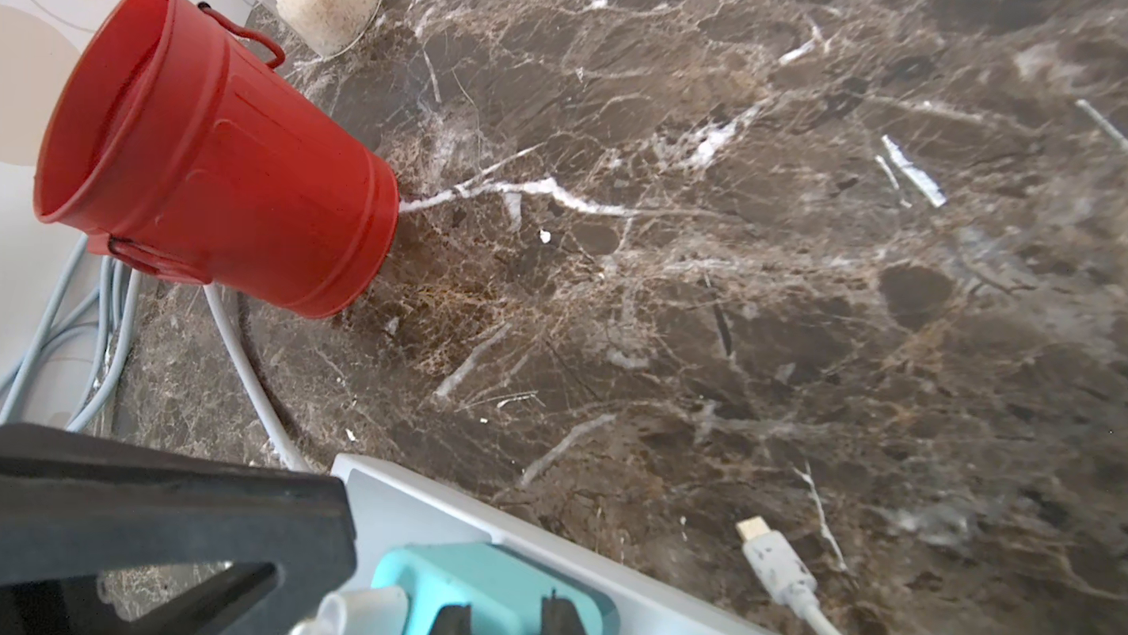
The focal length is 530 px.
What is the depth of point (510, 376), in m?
0.205
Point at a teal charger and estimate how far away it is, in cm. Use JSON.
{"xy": [480, 576], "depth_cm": 11.0}
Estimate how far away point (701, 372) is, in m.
0.168
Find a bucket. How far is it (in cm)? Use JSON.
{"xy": [205, 174], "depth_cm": 19.6}
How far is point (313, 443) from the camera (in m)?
0.253
